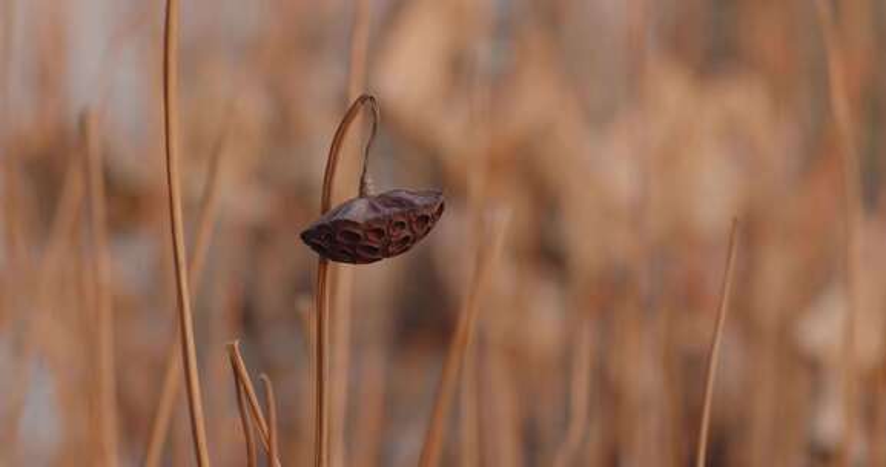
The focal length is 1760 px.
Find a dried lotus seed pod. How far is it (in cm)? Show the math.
Position in the image: (375, 226)
Opposite edges: (307, 245), (444, 205)
Apparent size = sqrt((444 - 307)**2 + (245 - 205)**2) = 143 px
True size ~ 9.0 cm
Depth = focal length * true size / apparent size = 1760 * 9.0 / 143 = 110.8 cm
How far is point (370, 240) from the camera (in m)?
1.105
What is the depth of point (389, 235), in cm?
111.7
